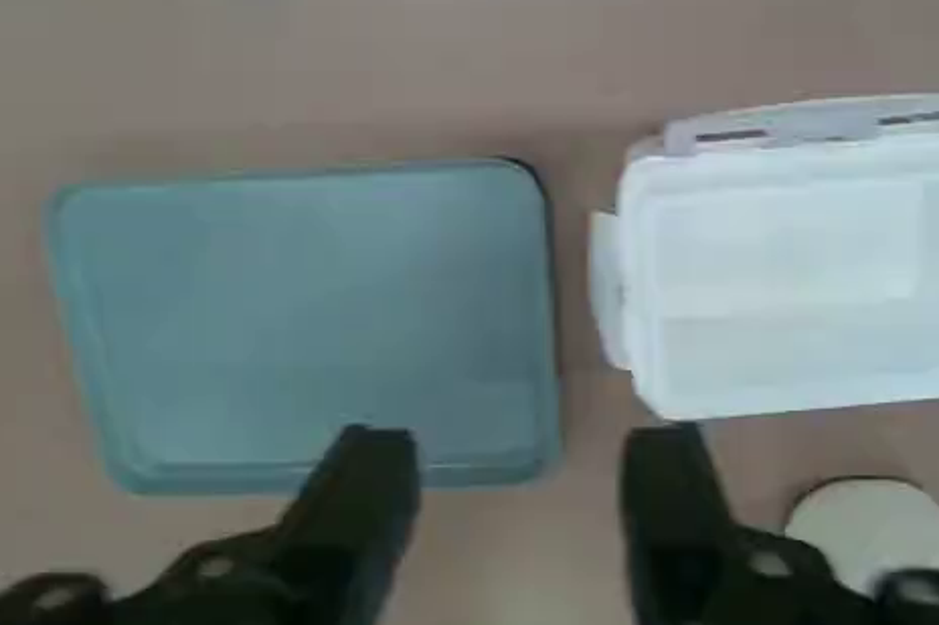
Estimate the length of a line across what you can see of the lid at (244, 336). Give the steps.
True size ≈ 35.3 cm
Opposite edges: (74, 347), (551, 317)
Size in pixels = √((551 - 74)² + (347 - 317)²) = 478 px
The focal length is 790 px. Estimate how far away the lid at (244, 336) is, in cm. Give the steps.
Distance from the camera = focal length × true size / size in pixels = 790 × 35.3 / 478 = 58.3 cm
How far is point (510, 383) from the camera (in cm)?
57.4
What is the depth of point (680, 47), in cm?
51.5
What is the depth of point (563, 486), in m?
0.602
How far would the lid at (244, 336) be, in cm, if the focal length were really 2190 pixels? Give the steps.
Distance from the camera = focal length × true size / size in pixels = 2190 × 35.3 / 478 = 161.7 cm
